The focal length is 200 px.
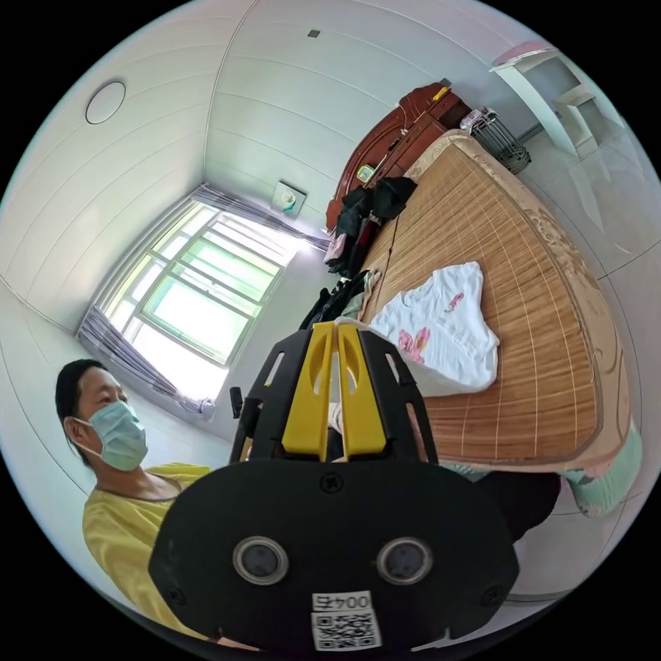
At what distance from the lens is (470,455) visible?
256 millimetres

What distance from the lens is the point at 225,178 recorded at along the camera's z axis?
230.4 cm

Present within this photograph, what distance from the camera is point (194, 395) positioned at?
6.204 ft

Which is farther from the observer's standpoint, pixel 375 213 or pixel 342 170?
pixel 342 170

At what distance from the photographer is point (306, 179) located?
213.7 cm

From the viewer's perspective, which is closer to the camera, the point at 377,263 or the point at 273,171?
the point at 377,263

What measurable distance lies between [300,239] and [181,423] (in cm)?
286.7

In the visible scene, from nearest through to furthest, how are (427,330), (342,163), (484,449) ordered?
(484,449), (427,330), (342,163)

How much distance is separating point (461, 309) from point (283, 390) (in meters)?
0.538

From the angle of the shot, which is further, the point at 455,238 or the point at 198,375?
the point at 198,375

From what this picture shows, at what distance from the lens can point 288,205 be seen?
251.1cm

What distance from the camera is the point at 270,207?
260.9cm

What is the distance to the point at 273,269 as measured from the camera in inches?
106.01

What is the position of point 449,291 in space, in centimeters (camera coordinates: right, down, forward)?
(36.3, -12.0, 53.6)

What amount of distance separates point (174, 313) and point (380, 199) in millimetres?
2629

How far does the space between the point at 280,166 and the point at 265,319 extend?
2028 millimetres

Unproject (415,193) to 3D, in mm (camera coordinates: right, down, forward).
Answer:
(683, -1119, 1299)

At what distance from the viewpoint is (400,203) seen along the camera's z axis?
55.54 inches

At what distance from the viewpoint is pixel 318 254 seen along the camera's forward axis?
289.4cm

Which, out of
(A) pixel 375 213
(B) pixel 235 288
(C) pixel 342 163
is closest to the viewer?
(A) pixel 375 213

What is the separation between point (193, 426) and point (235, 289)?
5.696 ft

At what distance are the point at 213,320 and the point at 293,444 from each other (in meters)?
2.599

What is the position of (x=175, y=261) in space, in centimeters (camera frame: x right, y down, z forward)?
(-212.9, -93.9, 214.5)
